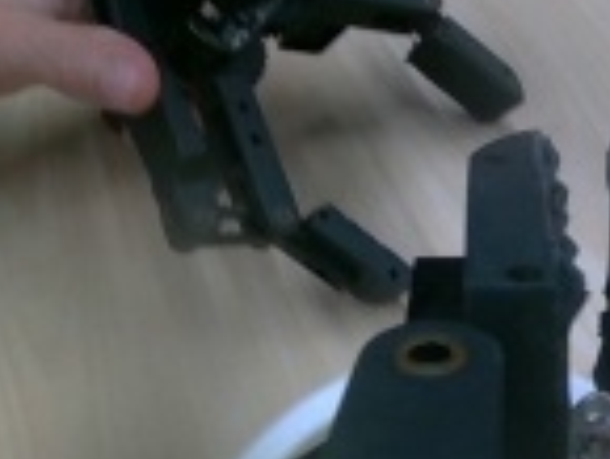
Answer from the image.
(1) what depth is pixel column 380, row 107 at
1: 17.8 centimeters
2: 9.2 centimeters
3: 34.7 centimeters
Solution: 3
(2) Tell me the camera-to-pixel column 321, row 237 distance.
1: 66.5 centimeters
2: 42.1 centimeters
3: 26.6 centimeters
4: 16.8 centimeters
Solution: 3
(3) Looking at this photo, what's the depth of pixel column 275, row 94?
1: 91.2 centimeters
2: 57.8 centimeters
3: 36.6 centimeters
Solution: 3
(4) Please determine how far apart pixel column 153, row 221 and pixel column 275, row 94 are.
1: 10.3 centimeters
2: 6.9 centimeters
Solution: 2
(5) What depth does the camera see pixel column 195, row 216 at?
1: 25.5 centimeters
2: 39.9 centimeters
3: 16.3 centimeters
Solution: 1
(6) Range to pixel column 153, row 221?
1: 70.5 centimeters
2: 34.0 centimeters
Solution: 2
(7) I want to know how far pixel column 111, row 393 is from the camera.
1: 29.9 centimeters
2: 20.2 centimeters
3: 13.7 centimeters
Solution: 1
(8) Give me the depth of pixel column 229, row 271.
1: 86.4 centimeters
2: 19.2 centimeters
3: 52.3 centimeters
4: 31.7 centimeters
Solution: 4
